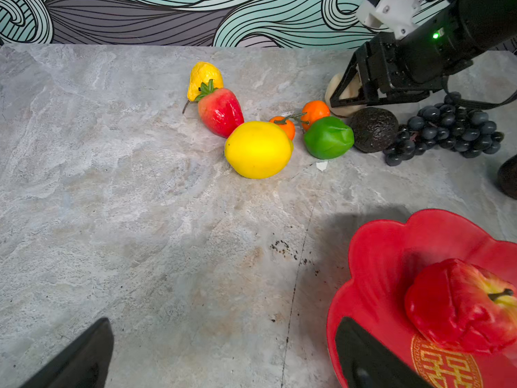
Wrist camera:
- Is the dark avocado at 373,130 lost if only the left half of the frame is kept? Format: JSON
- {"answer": "yes"}
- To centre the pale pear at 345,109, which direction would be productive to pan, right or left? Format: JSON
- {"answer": "right"}
